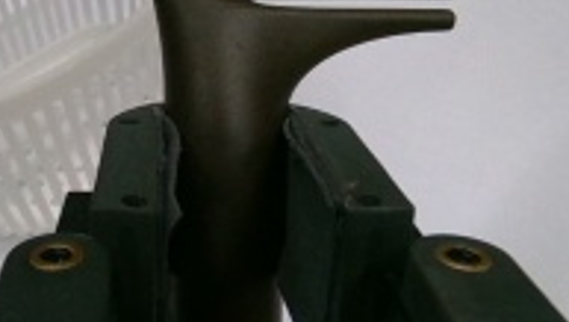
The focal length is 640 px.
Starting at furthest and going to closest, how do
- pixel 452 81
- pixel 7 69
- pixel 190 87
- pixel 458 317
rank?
1. pixel 452 81
2. pixel 7 69
3. pixel 190 87
4. pixel 458 317

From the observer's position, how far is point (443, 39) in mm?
336

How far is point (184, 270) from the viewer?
0.325 feet

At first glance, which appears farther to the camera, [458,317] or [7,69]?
[7,69]

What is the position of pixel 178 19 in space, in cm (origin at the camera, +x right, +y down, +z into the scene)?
(-1.7, -2.2, 9.8)

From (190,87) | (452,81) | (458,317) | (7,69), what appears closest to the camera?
(458,317)

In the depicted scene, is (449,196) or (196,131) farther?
(449,196)

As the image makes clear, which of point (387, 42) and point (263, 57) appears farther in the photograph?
point (387, 42)

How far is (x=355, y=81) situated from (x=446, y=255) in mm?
242

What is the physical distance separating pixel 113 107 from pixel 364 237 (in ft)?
0.503

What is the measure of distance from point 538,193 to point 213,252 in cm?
22.0

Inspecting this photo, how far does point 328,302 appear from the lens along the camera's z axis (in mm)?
83

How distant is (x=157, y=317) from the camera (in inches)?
3.12

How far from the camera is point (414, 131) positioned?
11.80 inches

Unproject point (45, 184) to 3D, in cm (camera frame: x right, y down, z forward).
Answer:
(-8.7, 0.9, 22.1)

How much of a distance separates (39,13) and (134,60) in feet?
0.310

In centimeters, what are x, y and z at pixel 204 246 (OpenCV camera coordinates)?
(-1.3, 1.3, 9.9)

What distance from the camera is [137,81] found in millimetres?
217

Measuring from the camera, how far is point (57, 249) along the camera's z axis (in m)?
0.071

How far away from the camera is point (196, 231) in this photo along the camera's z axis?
99mm

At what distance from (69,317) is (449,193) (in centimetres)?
23.8

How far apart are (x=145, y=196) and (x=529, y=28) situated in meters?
0.308

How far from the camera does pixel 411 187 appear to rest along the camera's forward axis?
0.925 ft
